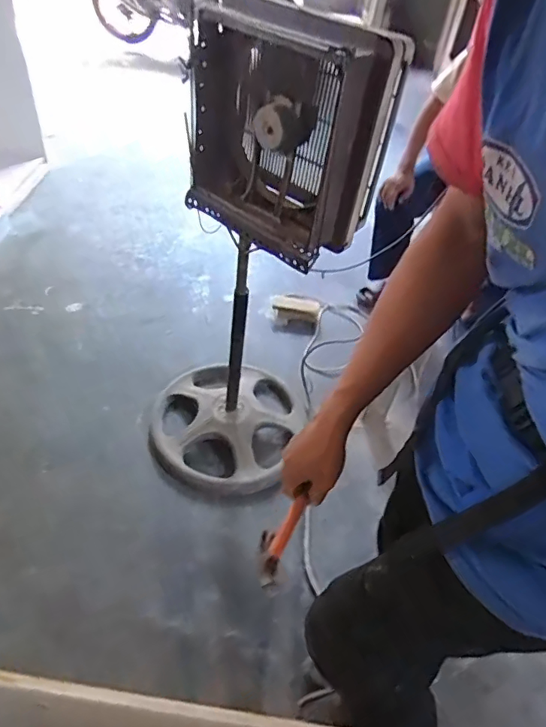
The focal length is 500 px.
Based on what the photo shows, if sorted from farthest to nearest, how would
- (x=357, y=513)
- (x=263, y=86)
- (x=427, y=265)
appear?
1. (x=357, y=513)
2. (x=263, y=86)
3. (x=427, y=265)

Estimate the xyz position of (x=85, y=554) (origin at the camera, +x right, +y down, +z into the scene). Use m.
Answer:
(-0.478, 0.486, 1.262)

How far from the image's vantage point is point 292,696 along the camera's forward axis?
1.065 metres

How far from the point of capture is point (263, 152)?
0.987 metres

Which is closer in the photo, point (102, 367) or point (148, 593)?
point (148, 593)

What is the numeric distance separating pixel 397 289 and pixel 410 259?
32mm

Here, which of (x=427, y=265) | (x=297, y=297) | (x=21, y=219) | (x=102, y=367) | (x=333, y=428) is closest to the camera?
(x=427, y=265)

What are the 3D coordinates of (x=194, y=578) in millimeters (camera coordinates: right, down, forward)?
(-196, 533, 1233)

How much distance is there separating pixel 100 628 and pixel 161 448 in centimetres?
50.0

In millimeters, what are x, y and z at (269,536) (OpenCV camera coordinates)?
(-4, 249, 716)

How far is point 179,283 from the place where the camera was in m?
2.008

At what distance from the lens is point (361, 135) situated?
893 millimetres

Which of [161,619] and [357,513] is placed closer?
[161,619]

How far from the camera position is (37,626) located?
3.576ft

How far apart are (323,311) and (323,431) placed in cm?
146.9

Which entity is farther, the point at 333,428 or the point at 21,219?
the point at 21,219

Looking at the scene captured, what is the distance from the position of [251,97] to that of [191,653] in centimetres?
122.8

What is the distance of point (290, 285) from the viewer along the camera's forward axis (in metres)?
2.053

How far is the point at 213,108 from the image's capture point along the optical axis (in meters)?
1.048

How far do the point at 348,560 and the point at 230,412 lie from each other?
53.5 centimetres

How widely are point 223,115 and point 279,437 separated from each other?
0.898 m

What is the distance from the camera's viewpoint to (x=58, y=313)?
1.844 meters

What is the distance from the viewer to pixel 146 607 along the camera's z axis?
3.802 feet
